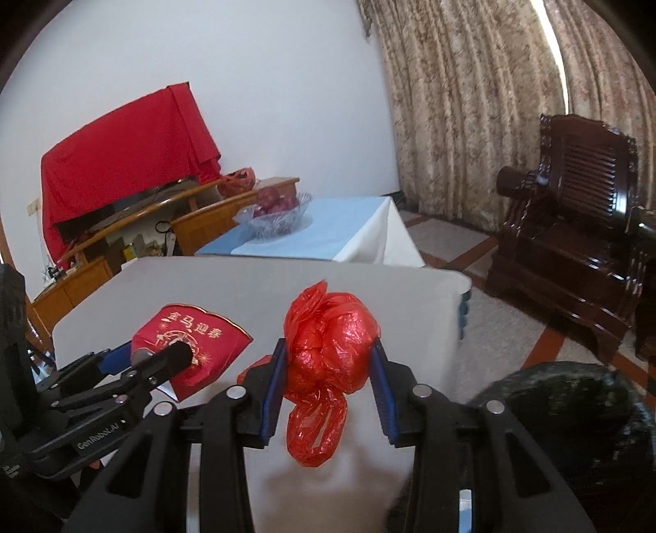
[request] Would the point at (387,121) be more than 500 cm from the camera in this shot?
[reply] no
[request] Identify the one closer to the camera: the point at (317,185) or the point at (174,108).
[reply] the point at (174,108)
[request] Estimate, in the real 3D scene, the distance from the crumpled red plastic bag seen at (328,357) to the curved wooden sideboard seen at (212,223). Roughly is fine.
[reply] 143 cm
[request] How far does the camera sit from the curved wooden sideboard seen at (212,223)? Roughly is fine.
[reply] 132 cm
